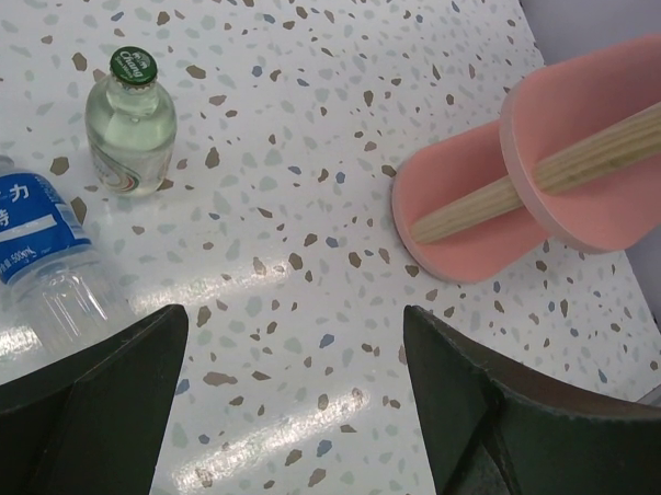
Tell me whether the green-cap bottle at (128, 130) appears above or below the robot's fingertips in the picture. above
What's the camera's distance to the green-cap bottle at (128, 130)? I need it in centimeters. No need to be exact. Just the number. 29
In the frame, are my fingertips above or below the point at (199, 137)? below
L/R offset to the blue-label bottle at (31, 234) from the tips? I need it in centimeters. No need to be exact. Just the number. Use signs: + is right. -20
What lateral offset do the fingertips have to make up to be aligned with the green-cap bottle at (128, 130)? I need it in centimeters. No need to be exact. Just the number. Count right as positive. -12
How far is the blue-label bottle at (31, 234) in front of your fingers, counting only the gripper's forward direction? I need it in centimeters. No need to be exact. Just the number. 13
